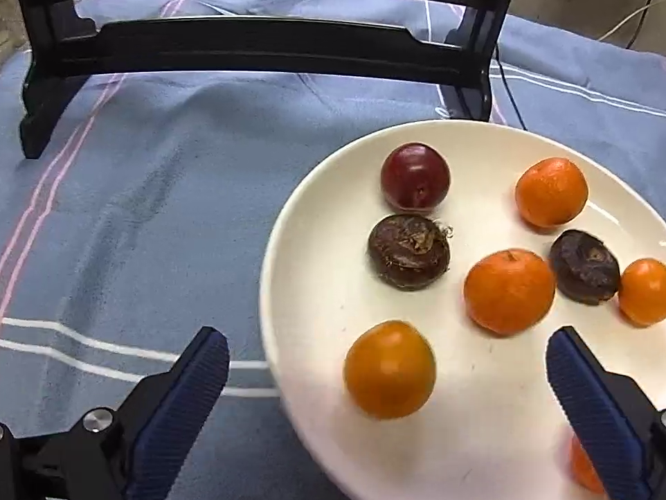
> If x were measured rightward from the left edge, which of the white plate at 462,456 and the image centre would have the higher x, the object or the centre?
The object.
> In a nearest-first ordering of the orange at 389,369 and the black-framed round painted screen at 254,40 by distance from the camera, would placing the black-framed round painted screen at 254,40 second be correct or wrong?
Correct.
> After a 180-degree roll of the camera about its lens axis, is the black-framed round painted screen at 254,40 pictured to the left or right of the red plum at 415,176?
Right.
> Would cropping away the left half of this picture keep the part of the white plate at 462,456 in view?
Yes.
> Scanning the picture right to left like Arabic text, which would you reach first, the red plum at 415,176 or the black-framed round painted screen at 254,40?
The red plum.
